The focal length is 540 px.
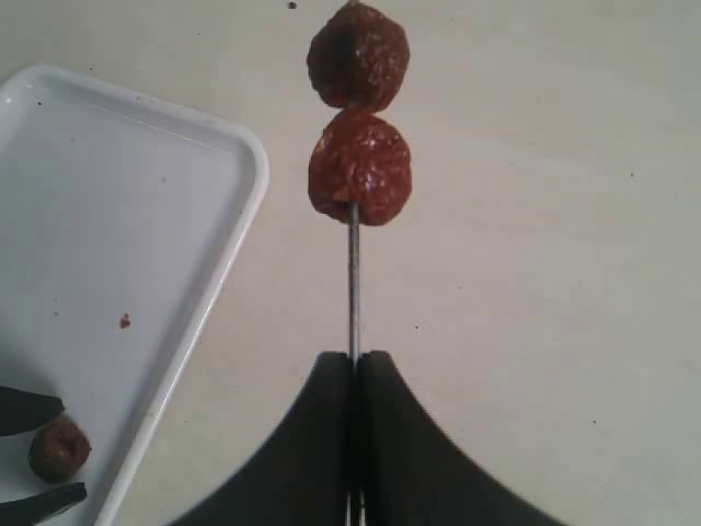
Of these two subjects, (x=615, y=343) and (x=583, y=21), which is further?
(x=583, y=21)

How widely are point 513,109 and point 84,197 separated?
0.230m

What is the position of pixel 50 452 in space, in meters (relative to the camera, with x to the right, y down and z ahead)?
(-0.132, 0.094, 0.242)

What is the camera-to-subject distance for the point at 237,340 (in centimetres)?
25.7

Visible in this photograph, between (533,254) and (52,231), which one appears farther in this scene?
(52,231)

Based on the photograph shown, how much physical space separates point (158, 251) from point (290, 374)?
0.096 metres

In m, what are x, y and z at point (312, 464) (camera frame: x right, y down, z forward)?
(-0.005, 0.031, 0.074)

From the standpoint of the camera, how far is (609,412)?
0.210 meters

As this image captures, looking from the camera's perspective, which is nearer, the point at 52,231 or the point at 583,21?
the point at 583,21

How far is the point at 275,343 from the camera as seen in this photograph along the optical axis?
251mm

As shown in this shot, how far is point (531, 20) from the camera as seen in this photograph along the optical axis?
263 mm

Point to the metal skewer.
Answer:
[353,279]

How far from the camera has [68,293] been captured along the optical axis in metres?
0.285

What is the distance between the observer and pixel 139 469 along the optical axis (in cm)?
25.1

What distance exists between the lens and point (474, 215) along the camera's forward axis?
0.244 metres

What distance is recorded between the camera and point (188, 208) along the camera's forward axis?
0.922 feet

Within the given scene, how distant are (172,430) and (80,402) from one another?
0.052 metres

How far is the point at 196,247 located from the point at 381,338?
10.6 centimetres
